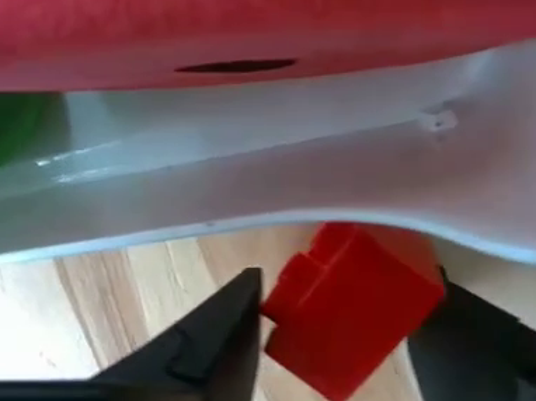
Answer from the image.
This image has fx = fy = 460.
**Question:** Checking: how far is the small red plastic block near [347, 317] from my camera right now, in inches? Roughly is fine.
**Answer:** approx. 3 inches

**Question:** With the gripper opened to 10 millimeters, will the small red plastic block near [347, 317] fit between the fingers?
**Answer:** nope

